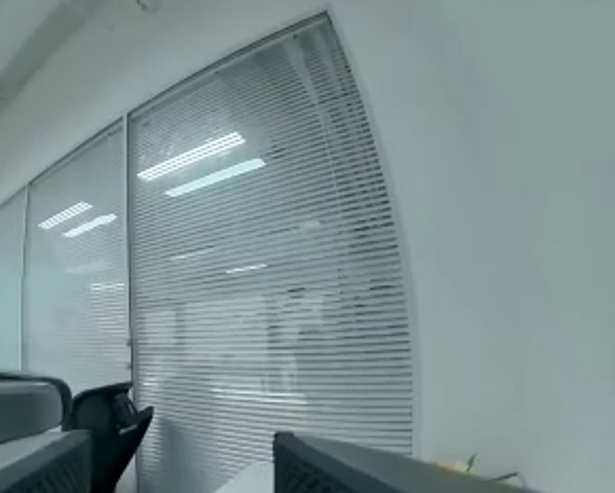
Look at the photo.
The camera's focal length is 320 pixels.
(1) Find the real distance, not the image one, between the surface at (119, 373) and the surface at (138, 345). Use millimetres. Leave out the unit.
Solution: 193
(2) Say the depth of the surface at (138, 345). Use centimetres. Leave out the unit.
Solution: 129.2
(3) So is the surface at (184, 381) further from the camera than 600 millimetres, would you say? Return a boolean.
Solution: true
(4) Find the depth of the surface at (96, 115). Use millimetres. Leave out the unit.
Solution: 1730
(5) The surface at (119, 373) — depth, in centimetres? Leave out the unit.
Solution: 128.0
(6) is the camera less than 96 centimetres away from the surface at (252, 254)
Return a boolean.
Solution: false
